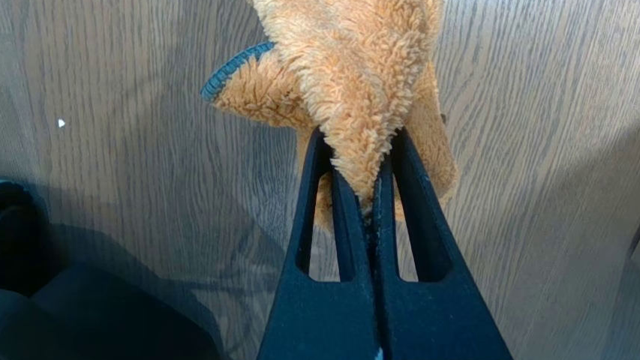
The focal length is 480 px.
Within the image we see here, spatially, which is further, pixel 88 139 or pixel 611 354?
pixel 611 354

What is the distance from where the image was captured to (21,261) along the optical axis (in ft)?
1.59

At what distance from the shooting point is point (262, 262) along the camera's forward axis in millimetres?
518

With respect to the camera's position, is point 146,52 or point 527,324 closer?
point 146,52

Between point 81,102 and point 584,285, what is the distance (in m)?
0.54

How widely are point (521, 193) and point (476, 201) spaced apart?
0.04 metres

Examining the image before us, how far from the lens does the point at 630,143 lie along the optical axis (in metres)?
0.43

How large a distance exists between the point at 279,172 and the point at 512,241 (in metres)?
0.24

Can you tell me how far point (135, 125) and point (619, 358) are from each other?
58.6 centimetres

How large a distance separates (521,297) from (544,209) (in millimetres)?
112

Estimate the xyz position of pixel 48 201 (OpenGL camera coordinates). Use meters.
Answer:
(-0.282, -0.022, -0.500)

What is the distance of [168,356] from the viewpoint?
0.47 meters

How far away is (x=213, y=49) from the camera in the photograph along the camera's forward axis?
409 mm

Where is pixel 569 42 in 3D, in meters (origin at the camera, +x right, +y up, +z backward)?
(0.204, 0.113, -0.388)

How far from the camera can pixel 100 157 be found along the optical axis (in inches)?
18.50

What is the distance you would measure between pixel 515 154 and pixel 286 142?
8.31 inches

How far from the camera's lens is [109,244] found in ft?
1.71

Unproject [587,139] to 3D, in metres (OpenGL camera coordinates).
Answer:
(0.240, 0.036, -0.432)

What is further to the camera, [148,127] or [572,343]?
[572,343]

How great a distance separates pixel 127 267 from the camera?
53.4 cm

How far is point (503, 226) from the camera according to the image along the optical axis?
484 millimetres
